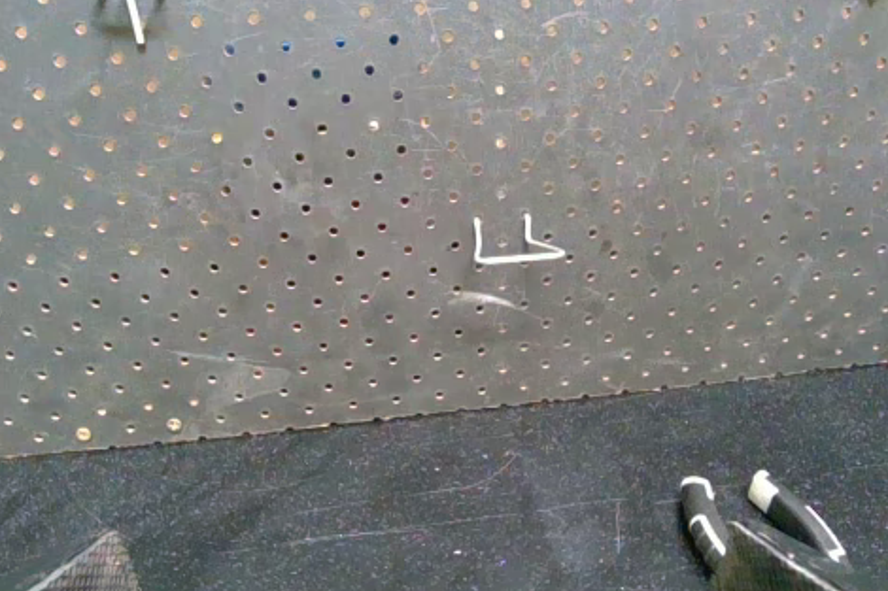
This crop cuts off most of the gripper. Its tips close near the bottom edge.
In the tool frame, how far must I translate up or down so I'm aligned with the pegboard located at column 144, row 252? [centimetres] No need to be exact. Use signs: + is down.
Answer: 3
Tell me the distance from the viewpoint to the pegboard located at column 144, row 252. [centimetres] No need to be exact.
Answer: 32
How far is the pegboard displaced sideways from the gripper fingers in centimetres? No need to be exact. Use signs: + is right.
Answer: -15
